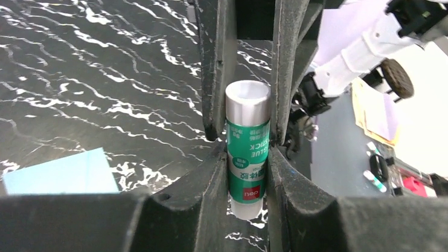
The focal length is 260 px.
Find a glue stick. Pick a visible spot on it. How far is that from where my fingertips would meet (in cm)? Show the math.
Where the fingertips would meet: pixel (247, 146), depth ≈ 14.9 cm
Glue stick: pixel (247, 93), depth ≈ 10.6 cm
Forward = object depth - fingertip depth = 10.6 - 14.9 = -4.3 cm
Right of the fingertips ≈ 0.1 cm
Down from the fingertips ≈ -2.7 cm
Straight-line distance = √(forward² + right² + down²) = √((-4.3)² + 0.1² + (-2.7)²) = 5.1 cm
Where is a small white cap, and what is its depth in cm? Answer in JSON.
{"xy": [246, 211], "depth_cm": 13.2}
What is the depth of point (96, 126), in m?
0.392
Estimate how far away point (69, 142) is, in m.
0.360
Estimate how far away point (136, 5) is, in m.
0.548
